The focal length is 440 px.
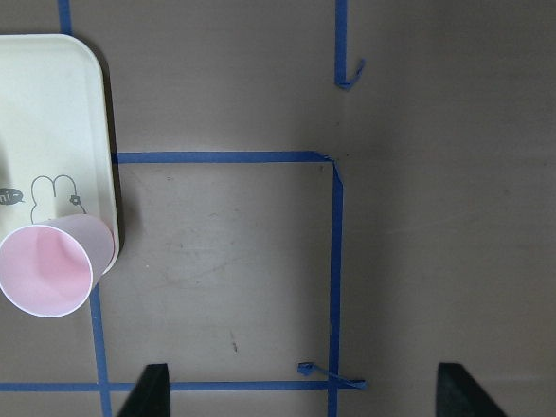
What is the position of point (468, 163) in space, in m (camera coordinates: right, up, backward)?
(0.178, 0.042, -0.414)

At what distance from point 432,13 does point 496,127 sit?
0.12m

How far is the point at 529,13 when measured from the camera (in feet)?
1.27

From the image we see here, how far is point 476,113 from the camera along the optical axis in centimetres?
40.4

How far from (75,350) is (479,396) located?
430 mm

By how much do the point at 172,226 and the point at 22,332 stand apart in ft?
0.64

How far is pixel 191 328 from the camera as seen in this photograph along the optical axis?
1.457ft

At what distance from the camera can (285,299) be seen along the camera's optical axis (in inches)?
17.29

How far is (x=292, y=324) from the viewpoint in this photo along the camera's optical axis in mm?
445

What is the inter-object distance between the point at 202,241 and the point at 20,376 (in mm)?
245

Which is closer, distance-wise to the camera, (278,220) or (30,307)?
(30,307)

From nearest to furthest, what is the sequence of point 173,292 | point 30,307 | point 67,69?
1. point 30,307
2. point 67,69
3. point 173,292

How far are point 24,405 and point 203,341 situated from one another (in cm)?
20.7

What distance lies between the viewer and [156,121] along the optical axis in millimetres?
400

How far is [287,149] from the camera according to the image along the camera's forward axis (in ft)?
1.34

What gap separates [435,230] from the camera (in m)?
0.43

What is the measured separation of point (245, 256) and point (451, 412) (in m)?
0.31

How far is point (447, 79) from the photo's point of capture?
0.40m

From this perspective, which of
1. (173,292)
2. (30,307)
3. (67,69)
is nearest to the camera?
(30,307)

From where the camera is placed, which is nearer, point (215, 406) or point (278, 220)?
point (278, 220)

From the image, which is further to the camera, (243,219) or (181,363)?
(181,363)

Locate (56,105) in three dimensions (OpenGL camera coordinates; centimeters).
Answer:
(-19.9, 9.2, -39.4)

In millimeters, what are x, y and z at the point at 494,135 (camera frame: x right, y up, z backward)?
(200, 67, -409)
